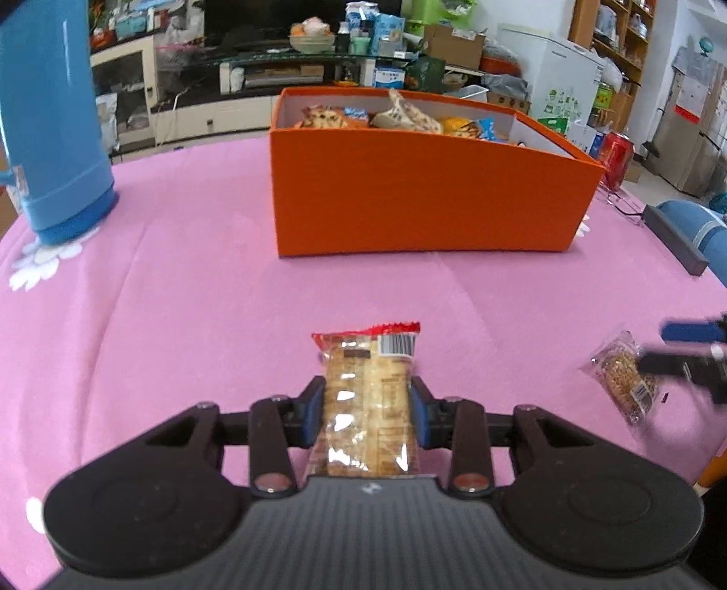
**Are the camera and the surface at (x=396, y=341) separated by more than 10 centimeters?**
Yes

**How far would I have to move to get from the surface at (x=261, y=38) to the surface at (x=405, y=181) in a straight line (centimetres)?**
170.8 centimeters

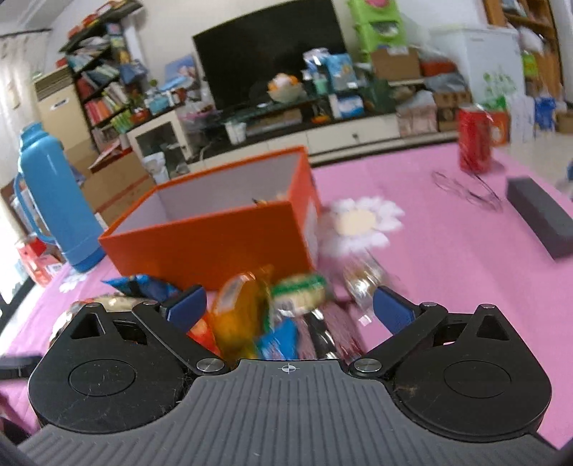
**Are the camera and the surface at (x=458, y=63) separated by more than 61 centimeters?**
Yes

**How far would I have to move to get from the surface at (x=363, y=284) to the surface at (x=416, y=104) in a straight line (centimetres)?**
154.4 centimeters

